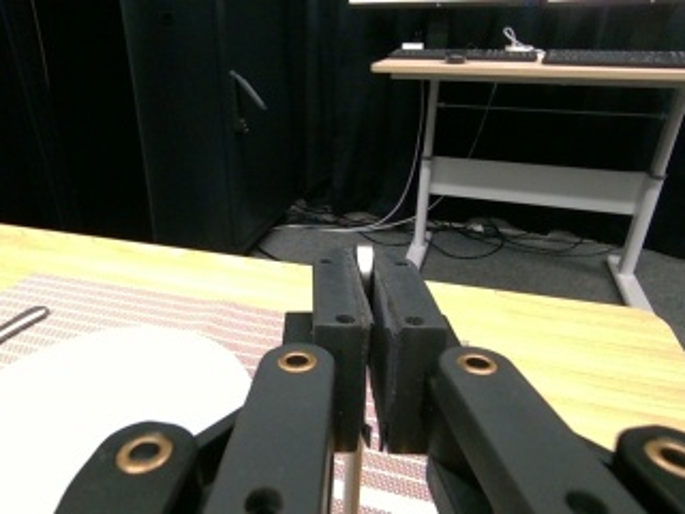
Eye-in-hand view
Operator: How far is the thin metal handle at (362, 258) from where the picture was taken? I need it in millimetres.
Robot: 111 millimetres, roughly.
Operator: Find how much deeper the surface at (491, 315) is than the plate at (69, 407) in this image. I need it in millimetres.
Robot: Looks like 106 millimetres.
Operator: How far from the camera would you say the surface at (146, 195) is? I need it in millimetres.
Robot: 1378 millimetres from the camera.
